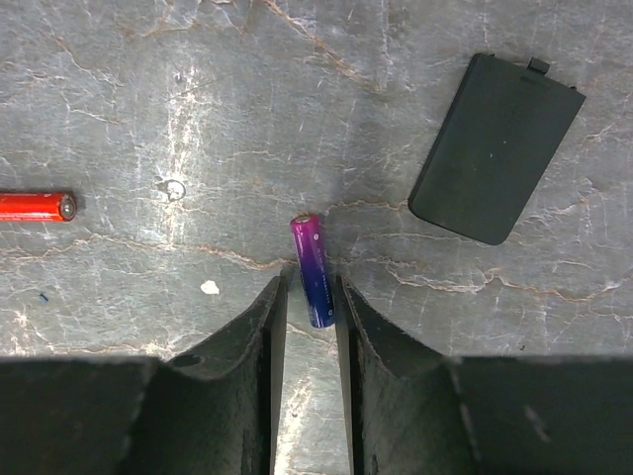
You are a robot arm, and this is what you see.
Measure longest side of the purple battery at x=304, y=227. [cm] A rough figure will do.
Around 4 cm.

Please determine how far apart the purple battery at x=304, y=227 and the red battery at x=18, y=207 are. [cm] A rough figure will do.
Around 10 cm.

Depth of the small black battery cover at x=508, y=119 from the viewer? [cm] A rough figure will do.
Around 12 cm.

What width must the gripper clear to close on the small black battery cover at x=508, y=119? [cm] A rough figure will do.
Around 4 cm.

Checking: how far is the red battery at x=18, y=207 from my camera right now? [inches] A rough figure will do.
Around 5 in.

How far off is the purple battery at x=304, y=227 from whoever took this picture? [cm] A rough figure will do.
Around 14 cm.

